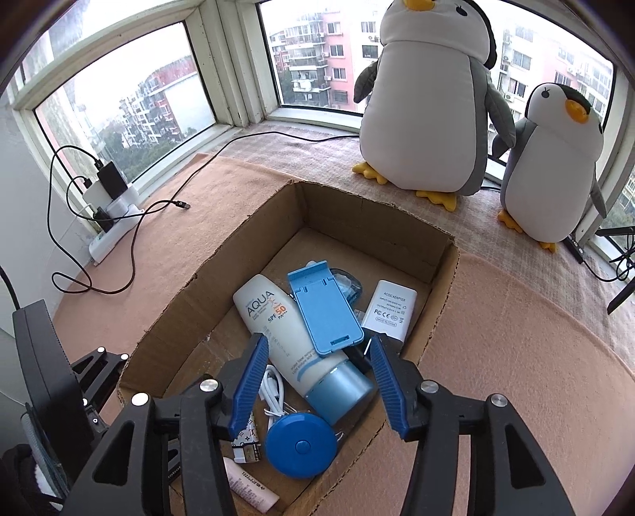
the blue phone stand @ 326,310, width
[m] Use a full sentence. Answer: From the image, the width of the blue phone stand @ 326,310 is estimated at 0.035 metres.
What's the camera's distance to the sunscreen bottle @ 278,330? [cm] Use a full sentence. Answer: Seen from the camera, the sunscreen bottle @ 278,330 lies at a depth of 17.9 centimetres.
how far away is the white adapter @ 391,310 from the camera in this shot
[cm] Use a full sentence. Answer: The z-distance from the camera to the white adapter @ 391,310 is 17.6 centimetres.
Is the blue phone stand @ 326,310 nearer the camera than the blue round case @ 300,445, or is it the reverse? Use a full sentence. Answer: Checking the blue phone stand @ 326,310 against the blue round case @ 300,445, the one with less depth is the blue round case.
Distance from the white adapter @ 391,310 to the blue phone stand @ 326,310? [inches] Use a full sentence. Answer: From the blue phone stand @ 326,310 to the white adapter @ 391,310 it is 1.9 inches.
